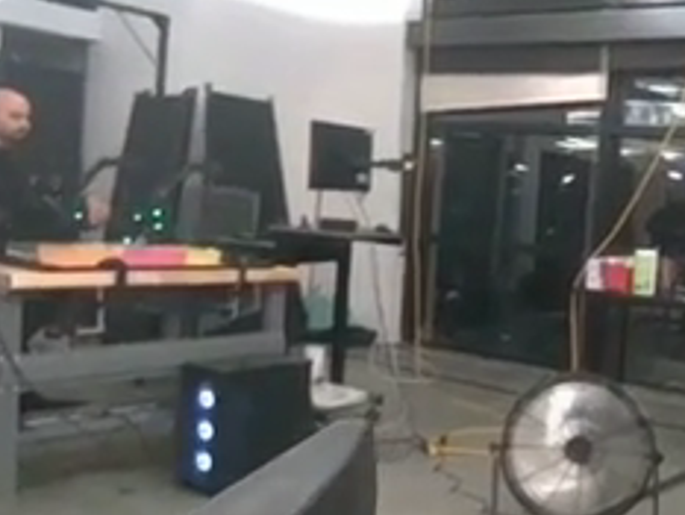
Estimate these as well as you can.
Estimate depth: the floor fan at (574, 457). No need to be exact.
About 315 centimeters from the camera.

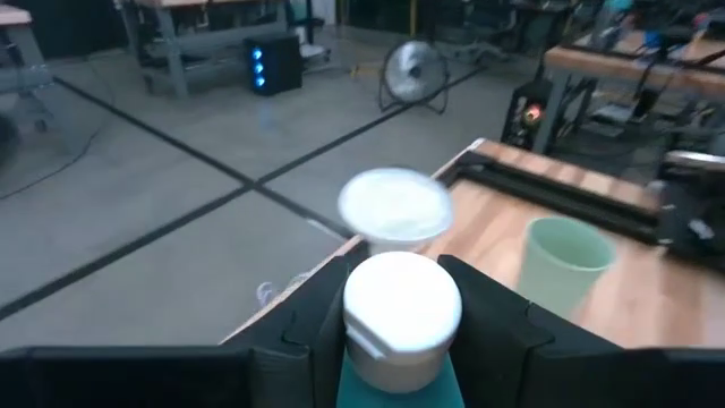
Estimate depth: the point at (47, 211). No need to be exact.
About 192 centimeters from the camera.

